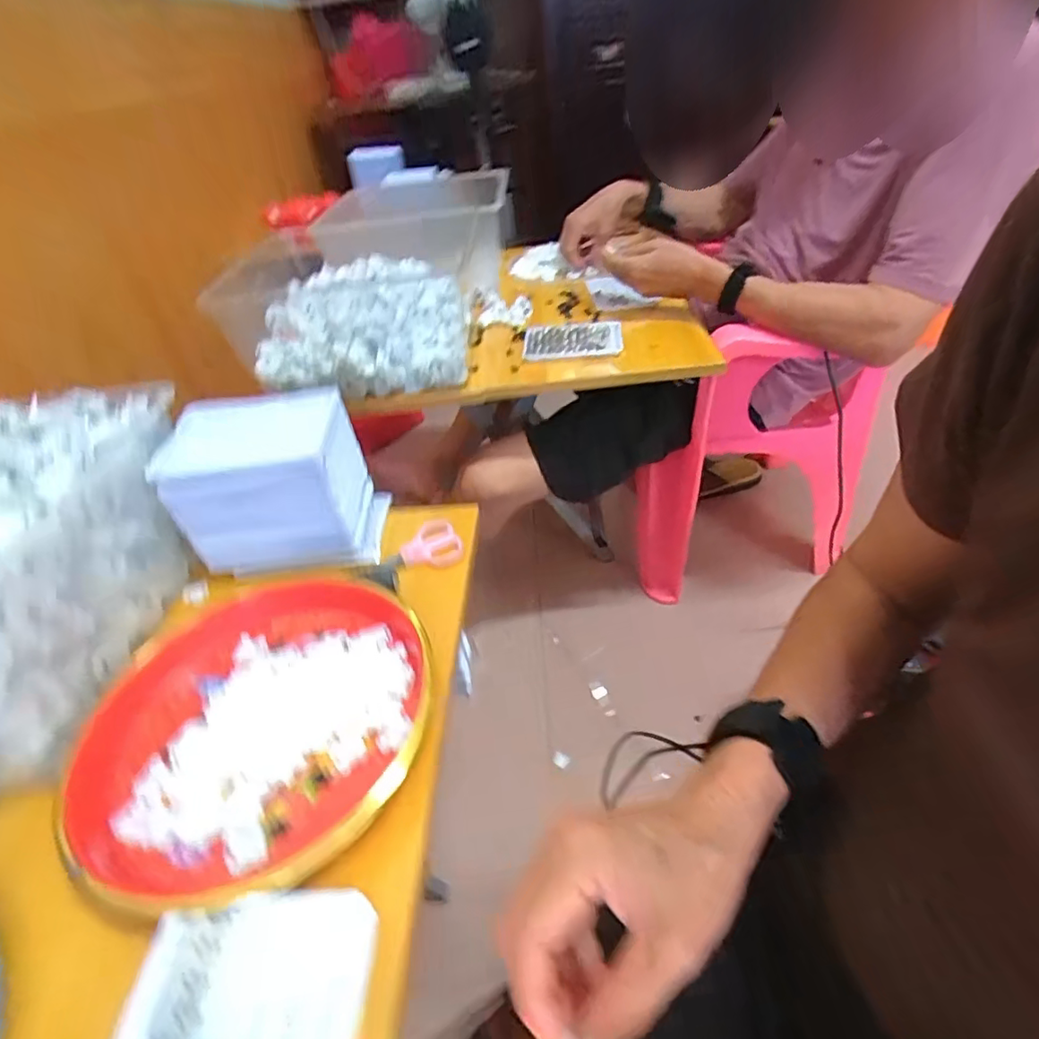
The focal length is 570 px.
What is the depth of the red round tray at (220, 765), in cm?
36.6
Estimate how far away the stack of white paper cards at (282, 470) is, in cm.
49.3
